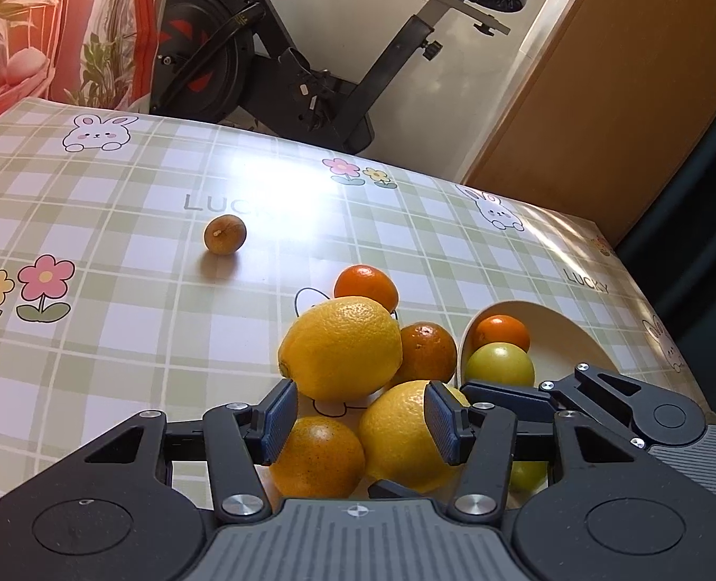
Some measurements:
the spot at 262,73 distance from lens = 948 mm
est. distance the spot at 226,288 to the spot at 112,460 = 176 mm
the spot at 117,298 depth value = 205 mm
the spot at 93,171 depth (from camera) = 264 mm
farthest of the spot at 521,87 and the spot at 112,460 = the spot at 521,87
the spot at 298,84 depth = 750 mm
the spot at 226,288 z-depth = 242 mm
